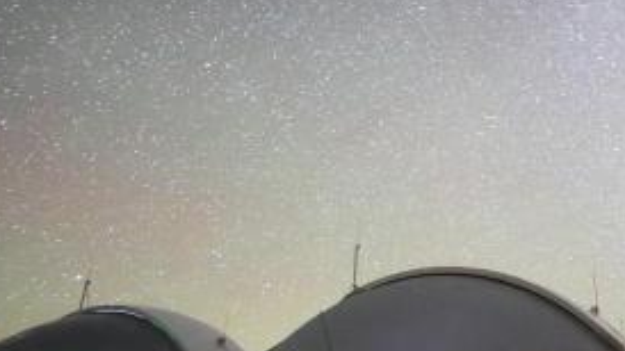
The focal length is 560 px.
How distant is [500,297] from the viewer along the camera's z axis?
48.4 feet

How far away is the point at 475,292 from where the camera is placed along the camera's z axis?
1509 cm

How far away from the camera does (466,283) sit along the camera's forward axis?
15.7 meters

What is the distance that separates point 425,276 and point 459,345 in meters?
3.89

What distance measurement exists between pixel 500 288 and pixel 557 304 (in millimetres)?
1705

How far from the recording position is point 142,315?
24381 mm

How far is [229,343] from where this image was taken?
2668 cm

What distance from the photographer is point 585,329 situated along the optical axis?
45.7ft

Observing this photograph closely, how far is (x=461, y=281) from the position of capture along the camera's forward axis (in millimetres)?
15921

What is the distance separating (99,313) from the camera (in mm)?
24978

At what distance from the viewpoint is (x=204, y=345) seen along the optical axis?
958 inches

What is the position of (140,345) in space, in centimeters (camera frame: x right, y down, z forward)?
(-627, 674, 2285)

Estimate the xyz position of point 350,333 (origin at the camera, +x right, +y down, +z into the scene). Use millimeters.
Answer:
(1040, 4280, 14560)

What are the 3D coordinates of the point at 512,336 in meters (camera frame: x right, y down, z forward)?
(4.98, 4.10, 13.01)

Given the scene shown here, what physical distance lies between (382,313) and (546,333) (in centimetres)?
443
